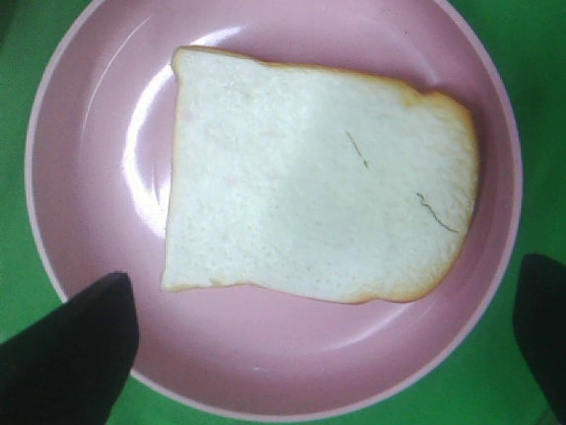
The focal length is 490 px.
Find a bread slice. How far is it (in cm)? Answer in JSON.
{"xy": [325, 181], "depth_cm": 21.1}
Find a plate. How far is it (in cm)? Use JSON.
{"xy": [250, 352], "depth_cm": 23.8}
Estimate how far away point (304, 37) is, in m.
0.22
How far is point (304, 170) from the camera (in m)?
0.21
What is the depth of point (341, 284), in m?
0.22
